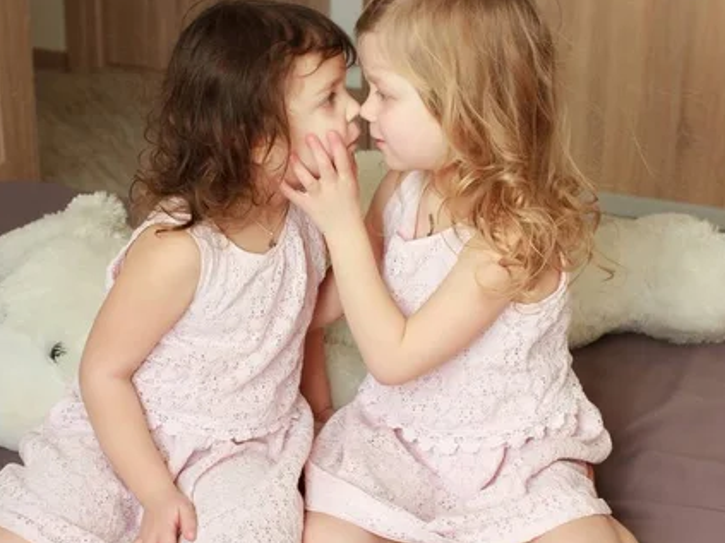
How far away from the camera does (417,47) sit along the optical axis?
1557mm

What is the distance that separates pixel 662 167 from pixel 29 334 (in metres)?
1.80

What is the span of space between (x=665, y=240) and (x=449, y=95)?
69 cm

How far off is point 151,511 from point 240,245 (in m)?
0.31

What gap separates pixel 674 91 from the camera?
317cm

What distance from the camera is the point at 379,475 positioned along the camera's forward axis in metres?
1.64

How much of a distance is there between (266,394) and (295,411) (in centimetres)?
8

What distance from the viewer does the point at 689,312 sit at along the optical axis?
79.6 inches

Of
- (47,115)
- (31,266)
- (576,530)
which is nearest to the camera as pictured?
(576,530)

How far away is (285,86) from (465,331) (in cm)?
33

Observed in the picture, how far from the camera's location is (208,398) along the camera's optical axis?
1.62m

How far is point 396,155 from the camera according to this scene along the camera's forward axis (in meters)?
1.61

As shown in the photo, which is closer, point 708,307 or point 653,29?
point 708,307

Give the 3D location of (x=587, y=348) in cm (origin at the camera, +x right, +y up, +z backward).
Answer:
(32, -11, -207)

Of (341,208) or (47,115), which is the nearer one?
(341,208)

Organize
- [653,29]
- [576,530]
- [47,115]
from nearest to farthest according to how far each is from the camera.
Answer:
[576,530], [653,29], [47,115]

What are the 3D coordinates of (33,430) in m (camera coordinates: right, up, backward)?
(-0.39, -0.19, -1.69)

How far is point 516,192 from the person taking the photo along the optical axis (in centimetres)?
159

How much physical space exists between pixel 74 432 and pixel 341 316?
1.21 ft

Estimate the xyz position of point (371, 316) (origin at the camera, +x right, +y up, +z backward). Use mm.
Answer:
(9, -48, -1565)

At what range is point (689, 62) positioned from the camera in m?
3.14

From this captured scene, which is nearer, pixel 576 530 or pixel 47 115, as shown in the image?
pixel 576 530

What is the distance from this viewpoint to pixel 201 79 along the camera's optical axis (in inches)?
60.7
